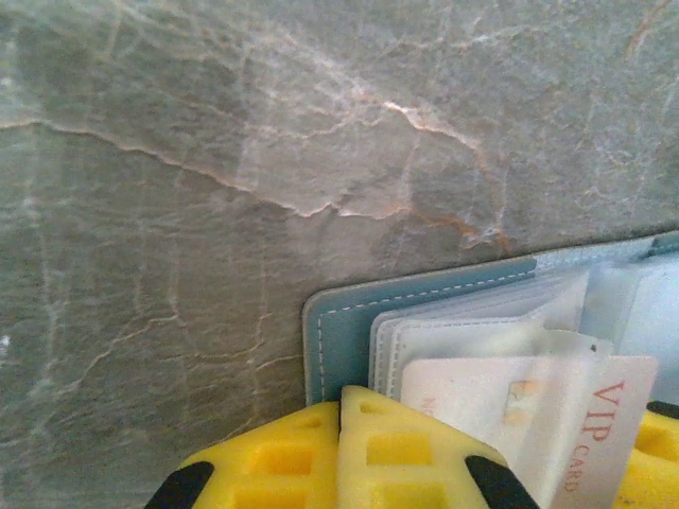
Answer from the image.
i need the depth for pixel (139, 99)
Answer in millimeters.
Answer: About 63 millimeters.
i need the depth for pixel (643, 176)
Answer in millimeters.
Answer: About 111 millimeters.
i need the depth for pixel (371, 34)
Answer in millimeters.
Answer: About 73 millimeters.
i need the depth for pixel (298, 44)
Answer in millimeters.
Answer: About 69 millimeters.
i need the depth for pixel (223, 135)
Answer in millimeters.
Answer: About 69 millimeters.
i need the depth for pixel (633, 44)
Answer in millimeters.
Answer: About 95 millimeters.
